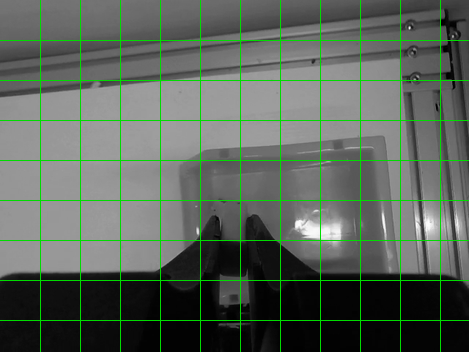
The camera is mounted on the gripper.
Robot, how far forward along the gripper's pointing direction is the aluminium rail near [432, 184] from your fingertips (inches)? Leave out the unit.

4.0

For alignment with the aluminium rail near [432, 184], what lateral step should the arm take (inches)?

right by 7.8

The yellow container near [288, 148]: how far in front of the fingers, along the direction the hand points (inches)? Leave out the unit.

3.3

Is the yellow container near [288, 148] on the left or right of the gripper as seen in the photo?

right

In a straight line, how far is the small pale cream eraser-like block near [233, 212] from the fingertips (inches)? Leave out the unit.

0.5

